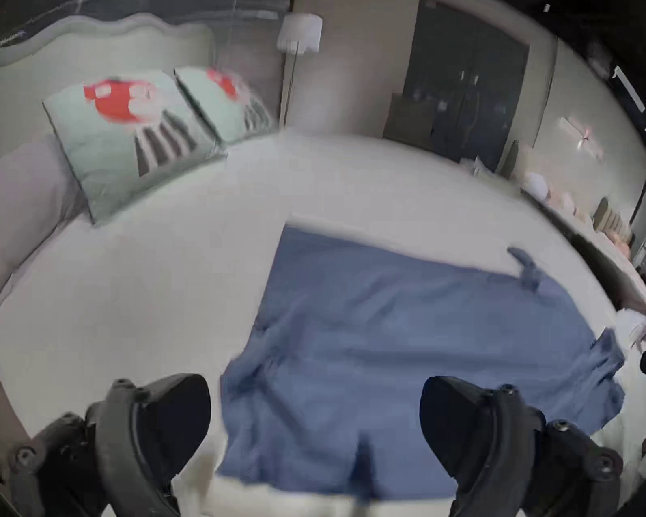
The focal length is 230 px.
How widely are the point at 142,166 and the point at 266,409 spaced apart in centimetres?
47.7

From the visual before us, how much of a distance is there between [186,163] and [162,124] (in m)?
0.114

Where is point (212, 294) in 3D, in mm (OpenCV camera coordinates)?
(-118, 37, 226)

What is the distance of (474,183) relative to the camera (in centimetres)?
95.0

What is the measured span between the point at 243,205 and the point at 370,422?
365 millimetres

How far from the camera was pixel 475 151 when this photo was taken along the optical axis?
2.302m

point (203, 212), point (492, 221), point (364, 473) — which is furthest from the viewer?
point (492, 221)

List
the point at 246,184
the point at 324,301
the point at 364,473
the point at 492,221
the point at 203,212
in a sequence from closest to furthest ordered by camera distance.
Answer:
the point at 364,473 → the point at 324,301 → the point at 203,212 → the point at 246,184 → the point at 492,221

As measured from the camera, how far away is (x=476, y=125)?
6.903 ft

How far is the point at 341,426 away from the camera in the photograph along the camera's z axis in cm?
14.1

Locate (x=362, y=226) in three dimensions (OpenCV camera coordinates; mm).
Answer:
(66, -53, 376)

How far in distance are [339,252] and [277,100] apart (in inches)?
102.85

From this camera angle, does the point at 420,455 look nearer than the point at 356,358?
Yes

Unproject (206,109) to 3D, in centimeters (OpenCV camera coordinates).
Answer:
(-41.0, -53.8, 64.7)

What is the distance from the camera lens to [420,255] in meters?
0.338

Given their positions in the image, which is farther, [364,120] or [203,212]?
[364,120]

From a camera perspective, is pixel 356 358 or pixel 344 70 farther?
pixel 344 70

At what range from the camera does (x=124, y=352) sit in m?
0.152

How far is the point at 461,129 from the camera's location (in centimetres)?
218.9

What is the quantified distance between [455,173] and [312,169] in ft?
2.687

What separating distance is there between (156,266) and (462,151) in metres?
3.165

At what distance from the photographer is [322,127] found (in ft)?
7.938

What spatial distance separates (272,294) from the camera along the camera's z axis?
0.778 feet
